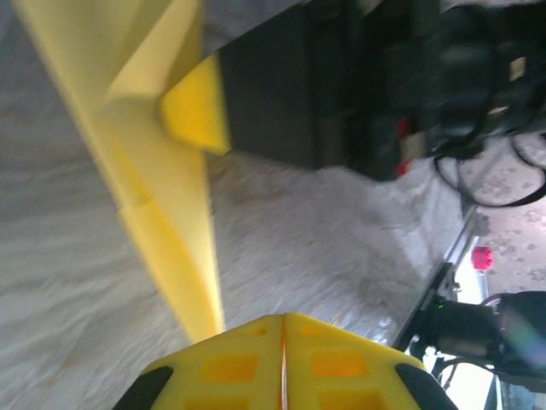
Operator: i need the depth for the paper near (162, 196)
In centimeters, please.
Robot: Around 15.0 cm
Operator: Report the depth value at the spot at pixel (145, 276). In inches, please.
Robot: Around 5.6 in
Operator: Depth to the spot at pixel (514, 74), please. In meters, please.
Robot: Around 0.129 m
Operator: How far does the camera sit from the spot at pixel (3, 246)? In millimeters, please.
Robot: Around 107 mm
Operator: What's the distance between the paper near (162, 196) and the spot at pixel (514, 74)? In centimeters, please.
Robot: Around 15.2 cm
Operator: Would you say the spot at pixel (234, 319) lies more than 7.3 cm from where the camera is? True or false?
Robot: True
